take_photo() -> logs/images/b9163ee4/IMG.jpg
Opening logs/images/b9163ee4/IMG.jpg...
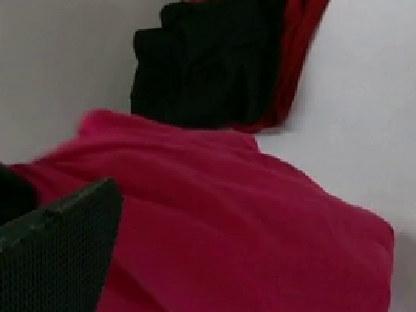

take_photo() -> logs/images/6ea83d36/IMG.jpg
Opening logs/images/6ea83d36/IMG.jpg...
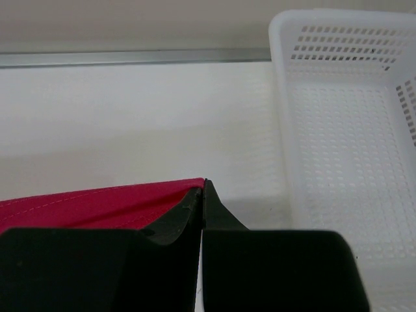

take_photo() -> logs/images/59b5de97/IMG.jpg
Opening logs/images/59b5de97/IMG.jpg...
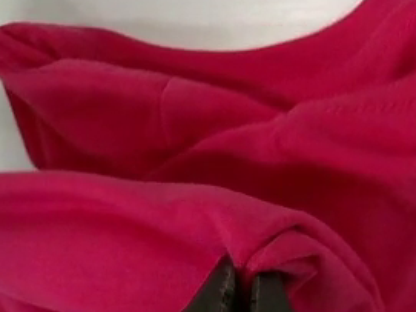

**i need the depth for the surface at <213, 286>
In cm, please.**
about 12.2 cm

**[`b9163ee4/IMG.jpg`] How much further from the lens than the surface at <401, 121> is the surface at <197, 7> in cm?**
about 22.1 cm

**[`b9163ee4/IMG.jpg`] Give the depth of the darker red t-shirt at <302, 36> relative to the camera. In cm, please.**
about 73.1 cm

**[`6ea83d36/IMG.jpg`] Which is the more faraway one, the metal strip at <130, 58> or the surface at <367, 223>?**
the metal strip at <130, 58>

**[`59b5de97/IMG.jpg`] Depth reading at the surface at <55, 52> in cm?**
about 25.9 cm

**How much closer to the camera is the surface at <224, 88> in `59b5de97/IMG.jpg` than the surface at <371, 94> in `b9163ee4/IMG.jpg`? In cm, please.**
41.5 cm

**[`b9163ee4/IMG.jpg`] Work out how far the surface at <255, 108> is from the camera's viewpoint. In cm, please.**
about 69.3 cm

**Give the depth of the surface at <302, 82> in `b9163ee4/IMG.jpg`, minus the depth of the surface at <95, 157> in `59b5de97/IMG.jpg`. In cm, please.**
47.8 cm

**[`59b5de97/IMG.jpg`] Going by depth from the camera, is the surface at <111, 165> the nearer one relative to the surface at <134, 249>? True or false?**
false

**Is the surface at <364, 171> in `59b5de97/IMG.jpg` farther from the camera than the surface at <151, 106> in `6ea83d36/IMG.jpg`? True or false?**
false

